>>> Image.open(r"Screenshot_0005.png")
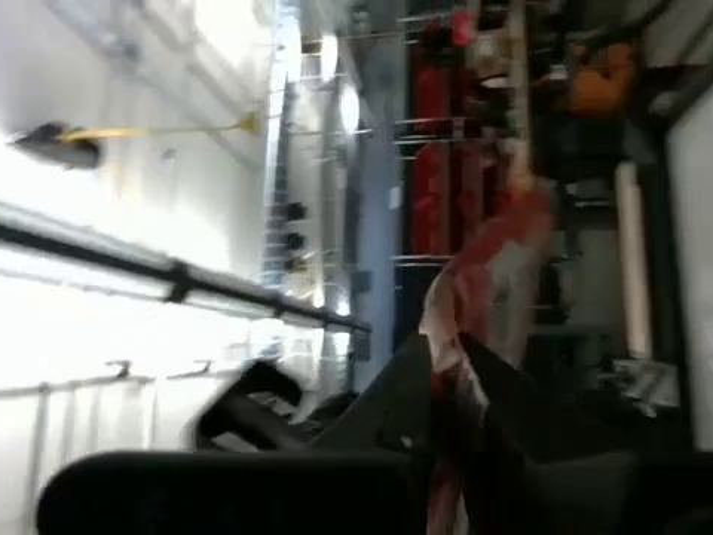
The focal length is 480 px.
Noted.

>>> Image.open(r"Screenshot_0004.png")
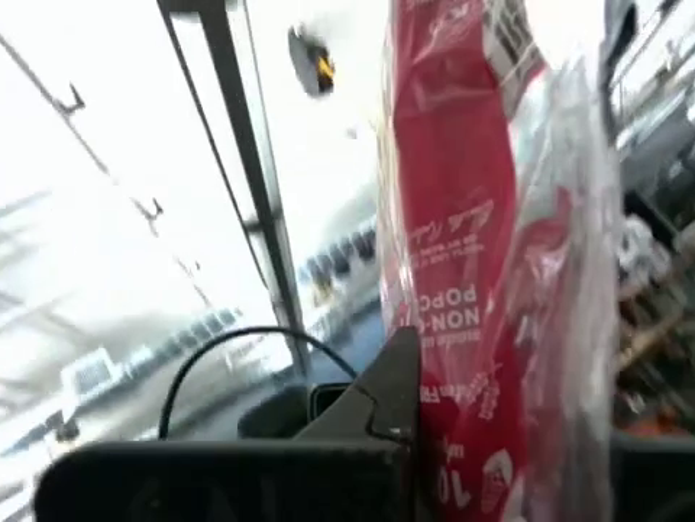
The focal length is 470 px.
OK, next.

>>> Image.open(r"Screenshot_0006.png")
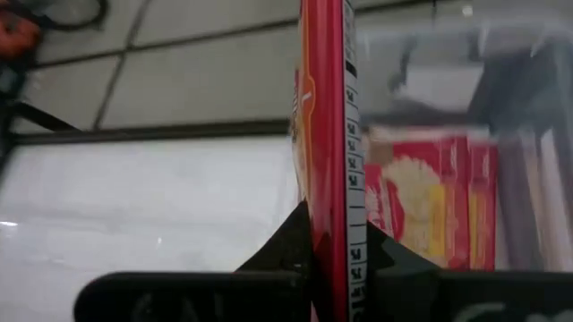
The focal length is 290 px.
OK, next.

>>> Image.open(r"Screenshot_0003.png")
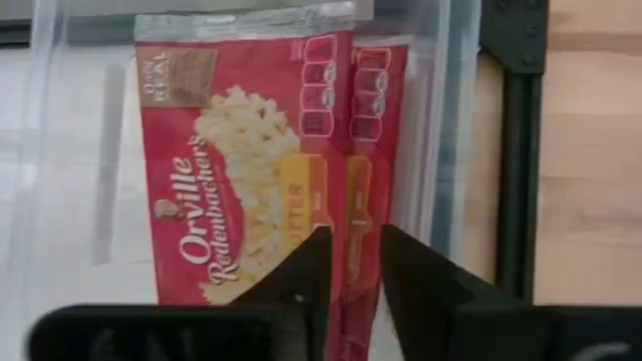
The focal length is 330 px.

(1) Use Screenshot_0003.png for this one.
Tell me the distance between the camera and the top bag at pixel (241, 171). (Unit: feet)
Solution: Depth: 0.5 feet.
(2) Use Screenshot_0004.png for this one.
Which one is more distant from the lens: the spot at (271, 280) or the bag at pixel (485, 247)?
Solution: The spot at (271, 280) is further away.
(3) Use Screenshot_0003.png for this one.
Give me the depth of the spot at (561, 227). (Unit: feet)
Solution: It's about 0.8 feet away.
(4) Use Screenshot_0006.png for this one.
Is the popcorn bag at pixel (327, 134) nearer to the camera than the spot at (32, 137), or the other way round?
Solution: The popcorn bag at pixel (327, 134) is closer.
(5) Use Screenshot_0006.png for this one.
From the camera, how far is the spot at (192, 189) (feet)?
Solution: About 1.4 feet.
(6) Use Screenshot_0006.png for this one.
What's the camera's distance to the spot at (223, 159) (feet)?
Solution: It's roughly 1.4 feet from the lens.
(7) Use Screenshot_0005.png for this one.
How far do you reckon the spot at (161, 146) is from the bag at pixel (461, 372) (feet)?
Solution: approx 11.7 feet
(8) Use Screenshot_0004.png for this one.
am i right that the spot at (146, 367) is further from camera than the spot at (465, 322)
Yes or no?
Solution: yes
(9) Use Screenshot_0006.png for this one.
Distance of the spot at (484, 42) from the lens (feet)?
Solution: Somewhere near 0.7 feet.
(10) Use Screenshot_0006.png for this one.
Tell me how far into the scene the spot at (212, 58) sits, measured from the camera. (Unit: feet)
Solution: Roughly 5.7 feet from the viewpoint.
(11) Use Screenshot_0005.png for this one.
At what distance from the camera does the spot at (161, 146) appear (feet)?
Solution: 10.8 feet, roughly.
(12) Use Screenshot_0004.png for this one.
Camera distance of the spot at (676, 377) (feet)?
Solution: It's 10.4 feet away.
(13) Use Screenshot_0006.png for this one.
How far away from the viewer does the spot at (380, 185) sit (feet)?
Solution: Looks like 0.9 feet.
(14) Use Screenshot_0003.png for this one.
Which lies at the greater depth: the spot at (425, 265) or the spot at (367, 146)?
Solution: The spot at (367, 146) is farther.
